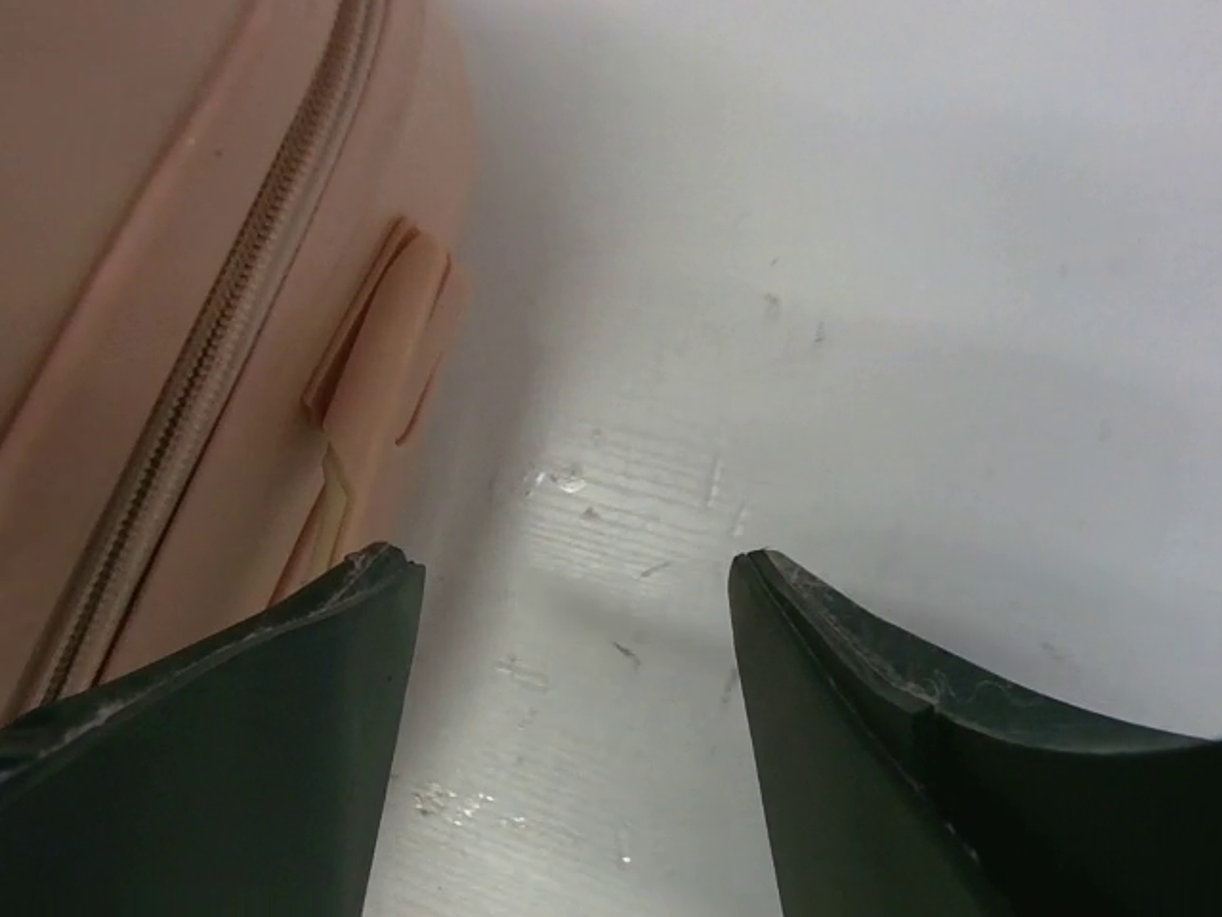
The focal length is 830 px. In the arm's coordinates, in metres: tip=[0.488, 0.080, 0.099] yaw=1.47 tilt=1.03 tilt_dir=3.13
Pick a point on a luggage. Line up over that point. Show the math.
Luggage: pixel (125, 191)
Spot straight below the gripper: (621, 566)
Offset right in the image ≈ -0.055 m
Offset up in the image ≈ 0.050 m
Image right, in the arm's axes = (cos(yaw), sin(yaw)) = (cos(1.47), sin(1.47)) = (0.101, 0.995)
Image up, in the arm's axes = (-sin(yaw), cos(yaw)) = (-0.995, 0.101)
Move = offset right × image right + offset up × image up = -0.055 × (0.101, 0.995) + 0.050 × (-0.995, 0.101) = (-0.055, -0.050) m
New position = tip + move = (0.488, 0.080) + (-0.055, -0.050) = (0.433, 0.030) m
Length of the move = √((-0.055)² + (-0.050)²) = 0.074 m
Lined up before the move (within 0.02 m)? 0.074 ≥ 0.02, so no
